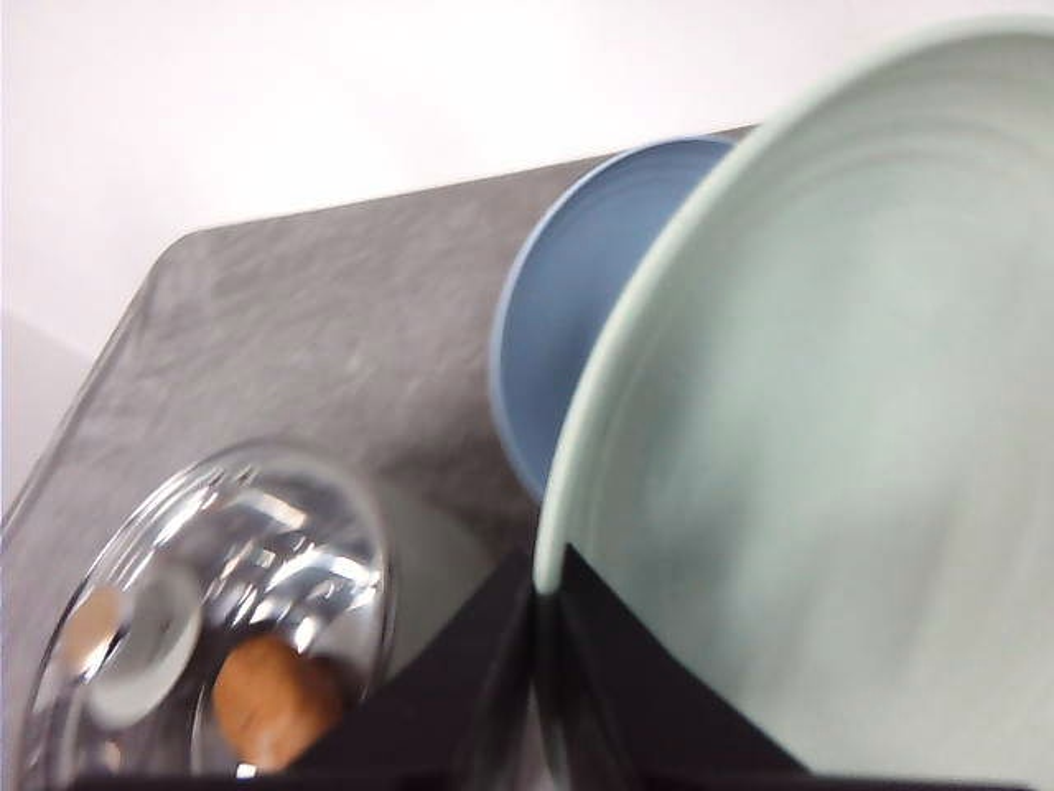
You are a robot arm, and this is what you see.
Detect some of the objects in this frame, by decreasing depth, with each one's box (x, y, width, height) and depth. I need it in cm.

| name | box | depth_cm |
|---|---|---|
| shiny metal pot | [21, 440, 473, 349] | 45.9 |
| orange-brown food item | [212, 634, 129, 137] | 38.6 |
| blue plate | [489, 137, 244, 362] | 33.5 |

